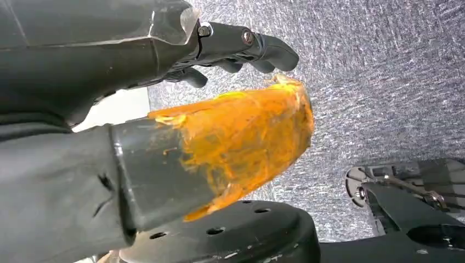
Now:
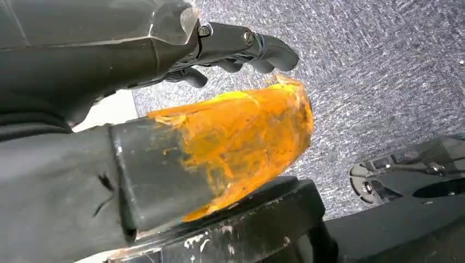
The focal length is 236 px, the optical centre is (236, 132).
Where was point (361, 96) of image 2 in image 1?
[376, 100]
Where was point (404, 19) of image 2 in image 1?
[443, 27]
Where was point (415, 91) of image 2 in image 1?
[434, 106]
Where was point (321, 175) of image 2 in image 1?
[318, 169]
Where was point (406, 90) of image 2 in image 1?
[424, 103]
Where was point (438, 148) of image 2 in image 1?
[442, 168]
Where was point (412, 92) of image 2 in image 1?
[430, 107]
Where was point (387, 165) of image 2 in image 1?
[386, 176]
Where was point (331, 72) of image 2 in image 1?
[351, 69]
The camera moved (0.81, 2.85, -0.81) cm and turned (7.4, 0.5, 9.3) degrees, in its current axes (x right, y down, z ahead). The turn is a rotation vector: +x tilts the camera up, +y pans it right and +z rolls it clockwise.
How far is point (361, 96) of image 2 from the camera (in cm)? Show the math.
Match in image 1: (376, 100)
Lens distortion: small
Corrected for the turn = (376, 100) rotated by (-7.4, -0.5, -9.3) degrees = (367, 109)
Shift in y = 109 - 96 = 13 px
Pixels from centre = 109 - 132 = -23 px
Depth = (focal length * move down - pixels from centre * move ahead) / shift = (236 * 2.85 - (-23) * (-0.81)) / 13 = (672.6 - 18.63) / 13 = 653.97 / 13 = 50.3 cm
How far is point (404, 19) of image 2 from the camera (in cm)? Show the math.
Match in image 1: (443, 27)
Lens distortion: small
Corrected for the turn = (443, 27) rotated by (-7.4, -0.5, -9.3) degrees = (412, 33)
Shift in y = 33 - 19 = 14 px
Pixels from centre = 33 - 132 = -99 px
Depth = (focal length * move down - pixels from centre * move ahead) / shift = (236 * 2.85 - (-99) * (-0.81)) / 14 = (672.6 - 80.19) / 14 = 592.41 / 14 = 42.3 cm
